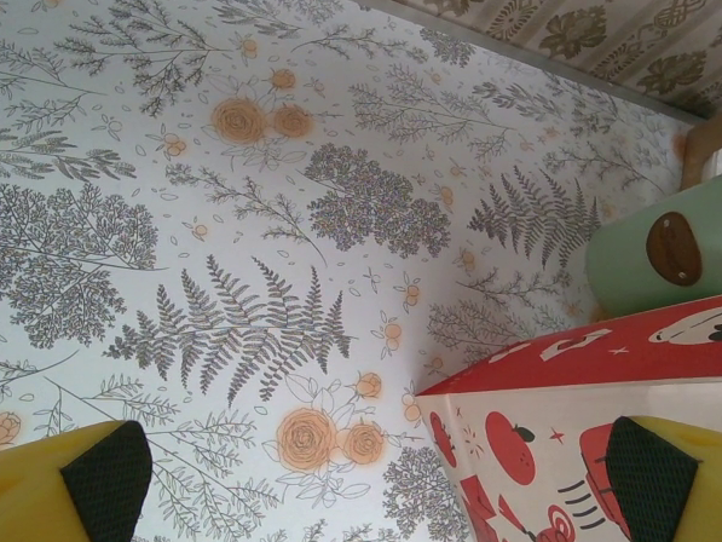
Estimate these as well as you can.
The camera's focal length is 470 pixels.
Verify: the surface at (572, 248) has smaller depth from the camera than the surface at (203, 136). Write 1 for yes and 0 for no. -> 0
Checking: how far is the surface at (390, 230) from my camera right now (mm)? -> I'd estimate 380 mm.
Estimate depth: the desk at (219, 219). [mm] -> Approximately 336 mm.
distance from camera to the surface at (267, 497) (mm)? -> Maybe 299 mm.
